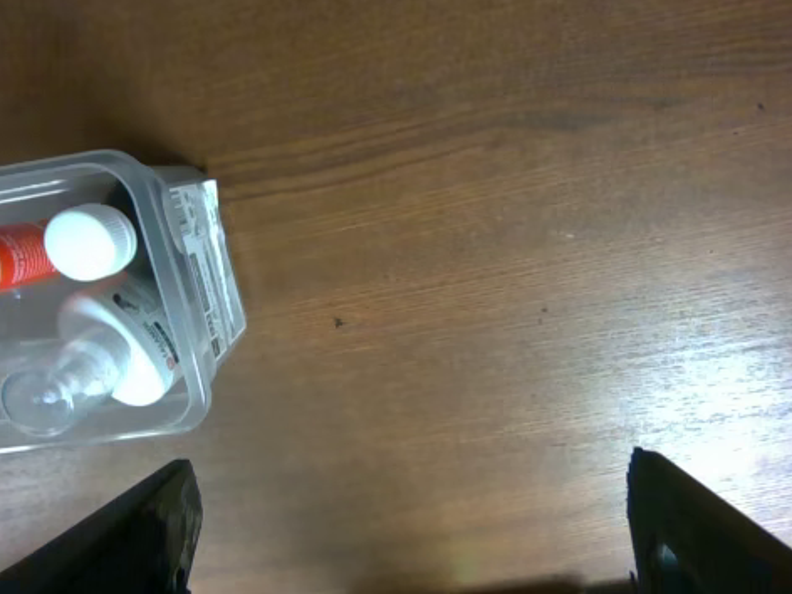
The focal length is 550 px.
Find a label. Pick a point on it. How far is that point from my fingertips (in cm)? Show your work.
Where the fingertips would meet: at (389, 489), depth ≈ 9.5 cm
Label: at (192, 197), depth ≈ 29.0 cm
Ahead = object depth - fingertip depth = 29.0 - 9.5 = 19.5 cm
Right of the fingertips ≈ -10.6 cm
Down from the fingertips ≈ -8.4 cm
Straight-line distance = √(ahead² + right² + down²) = √(19.5² + (-10.6)² + (-8.4)²) = 23.7 cm
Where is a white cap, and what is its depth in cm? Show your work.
Position in the image: (91, 242)
Opposite edges: (79, 207), (102, 277)
Size in pixels = √((102 - 79)² + (277 - 207)²) = 74 px
True size ≈ 3.0 cm
Depth = focal length · true size / size in pixels = 550 · 3.0 / 74 = 22.3 cm
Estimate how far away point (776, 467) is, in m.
0.346
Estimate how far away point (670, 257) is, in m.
0.316
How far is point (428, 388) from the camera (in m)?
0.351
